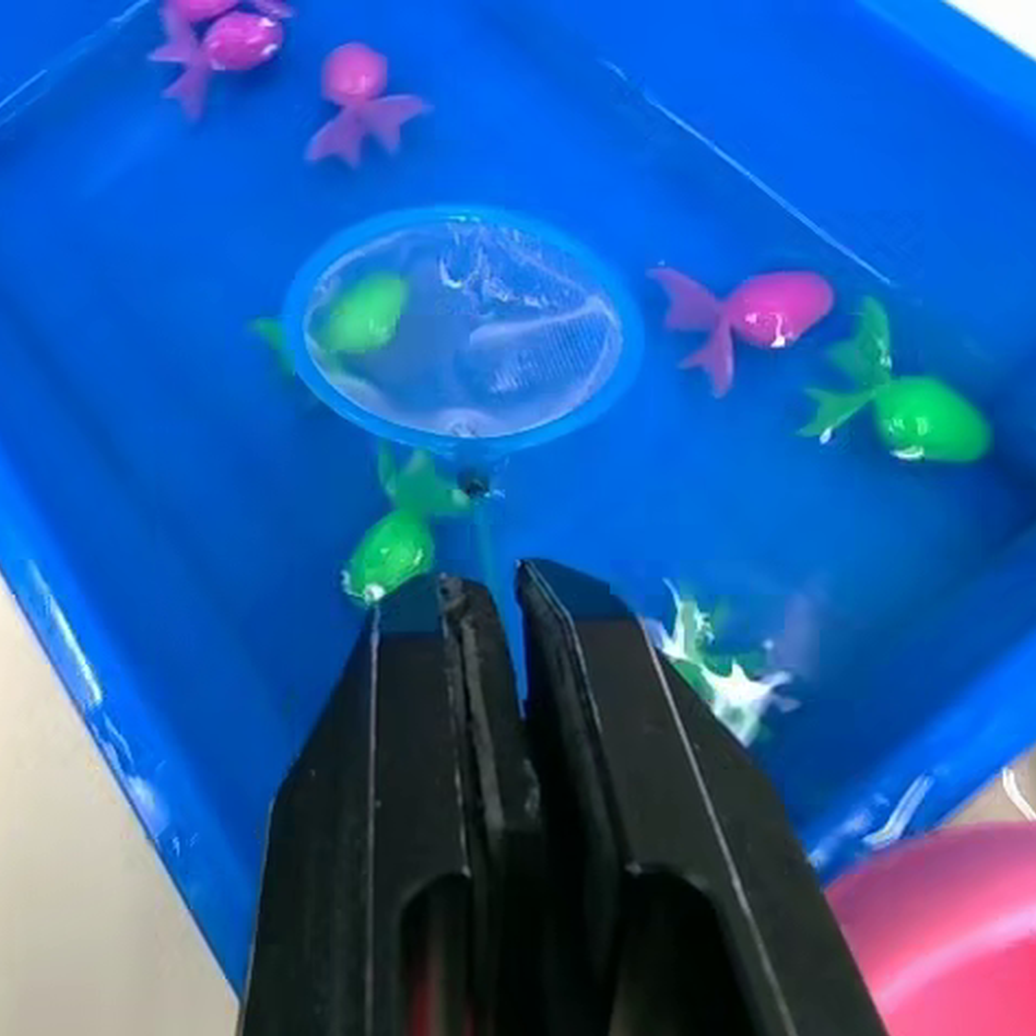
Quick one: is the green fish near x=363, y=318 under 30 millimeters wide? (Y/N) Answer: Y
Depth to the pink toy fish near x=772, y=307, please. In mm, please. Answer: 192 millimeters
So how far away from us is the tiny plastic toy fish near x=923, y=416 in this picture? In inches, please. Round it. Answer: 7 inches
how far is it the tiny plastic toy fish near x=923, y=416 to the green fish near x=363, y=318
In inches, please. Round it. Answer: 5 inches
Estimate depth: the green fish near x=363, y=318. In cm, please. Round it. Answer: 18 centimeters
